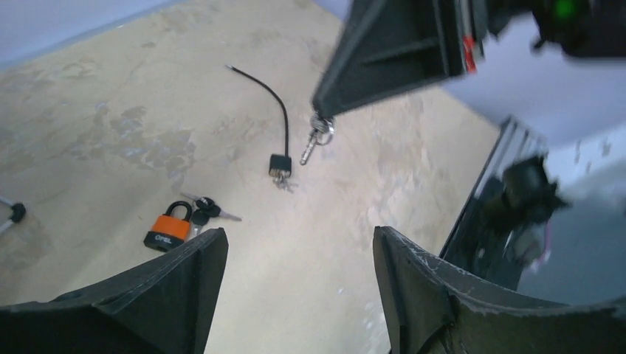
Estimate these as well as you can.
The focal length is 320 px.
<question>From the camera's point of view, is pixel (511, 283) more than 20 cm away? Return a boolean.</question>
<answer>true</answer>
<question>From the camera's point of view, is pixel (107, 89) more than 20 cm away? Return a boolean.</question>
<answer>true</answer>
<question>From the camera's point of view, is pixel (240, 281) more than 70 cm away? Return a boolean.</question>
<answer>false</answer>
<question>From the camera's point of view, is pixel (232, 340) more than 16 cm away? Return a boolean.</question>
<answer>true</answer>
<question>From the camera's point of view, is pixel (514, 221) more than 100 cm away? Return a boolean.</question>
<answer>false</answer>
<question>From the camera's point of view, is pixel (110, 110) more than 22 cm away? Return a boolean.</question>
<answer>true</answer>
